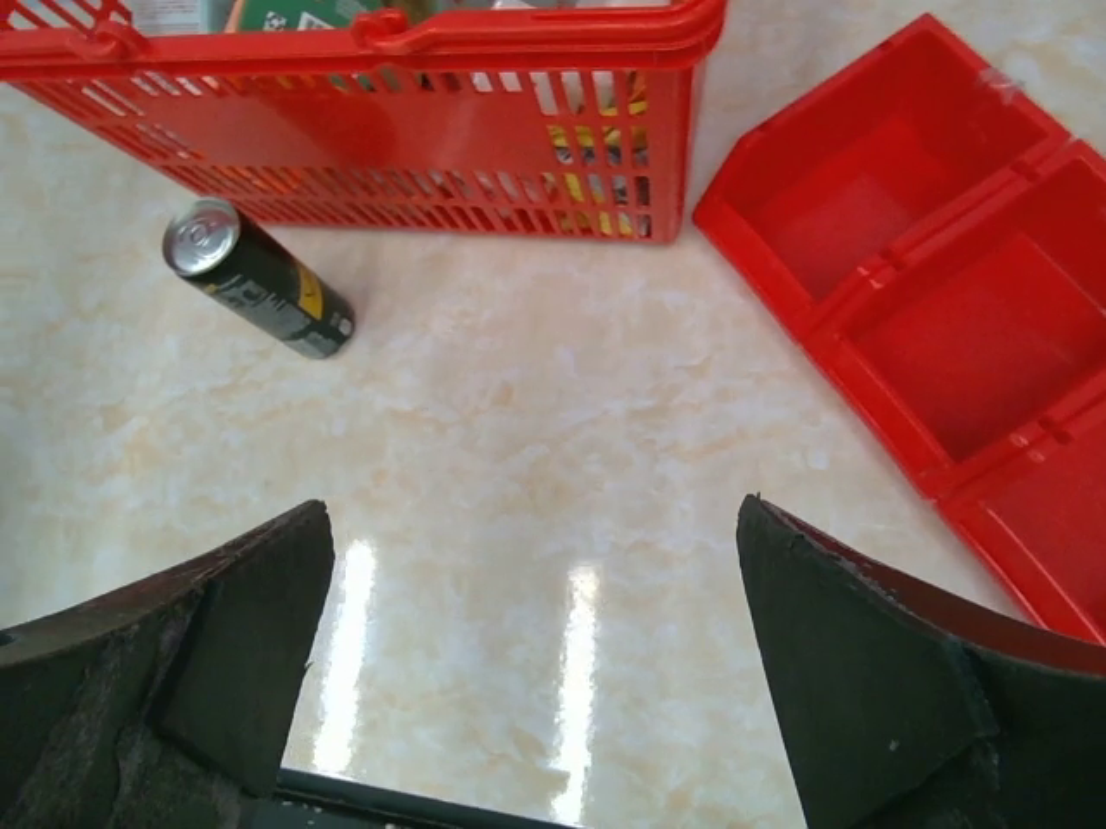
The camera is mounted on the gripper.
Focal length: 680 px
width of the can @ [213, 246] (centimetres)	5
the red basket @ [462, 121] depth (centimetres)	36
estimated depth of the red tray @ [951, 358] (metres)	0.43
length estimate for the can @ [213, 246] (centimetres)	14
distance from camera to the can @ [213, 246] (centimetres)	41
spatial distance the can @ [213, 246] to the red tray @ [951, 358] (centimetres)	47
